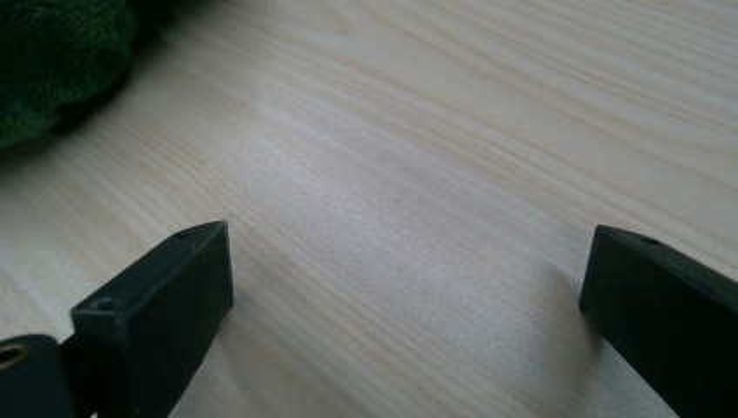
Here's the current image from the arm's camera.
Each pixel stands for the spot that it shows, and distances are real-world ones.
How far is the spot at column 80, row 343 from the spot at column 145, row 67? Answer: 12.1 centimeters
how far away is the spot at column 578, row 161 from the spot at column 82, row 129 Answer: About 16.3 centimeters.
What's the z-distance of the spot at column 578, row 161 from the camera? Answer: I'd say 11.9 centimeters.
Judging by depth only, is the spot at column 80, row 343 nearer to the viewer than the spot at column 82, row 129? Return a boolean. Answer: True
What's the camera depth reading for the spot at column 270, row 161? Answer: Its depth is about 12.0 centimeters.
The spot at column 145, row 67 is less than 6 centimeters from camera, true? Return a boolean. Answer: False
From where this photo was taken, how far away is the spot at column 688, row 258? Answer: The depth is 6.7 centimeters.
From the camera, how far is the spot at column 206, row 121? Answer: Looks like 12.7 centimeters.
